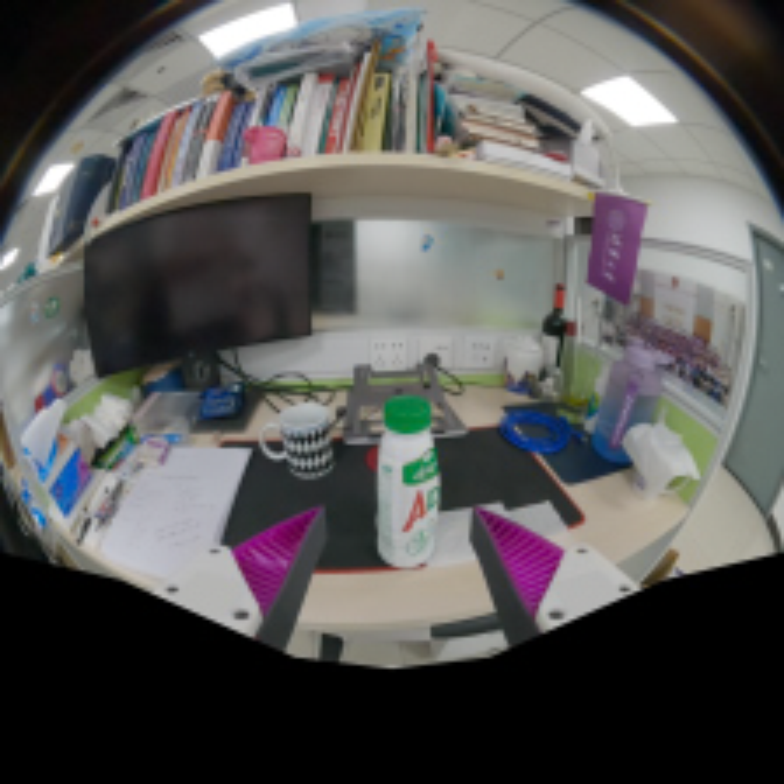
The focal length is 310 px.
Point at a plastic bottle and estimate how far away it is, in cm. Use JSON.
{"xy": [411, 481], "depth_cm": 26.8}
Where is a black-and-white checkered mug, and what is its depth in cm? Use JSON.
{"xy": [302, 428], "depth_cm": 42.0}
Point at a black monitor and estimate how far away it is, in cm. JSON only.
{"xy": [215, 274], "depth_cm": 51.9}
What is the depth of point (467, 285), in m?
0.720
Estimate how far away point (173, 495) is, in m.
0.369
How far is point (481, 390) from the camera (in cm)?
77.8
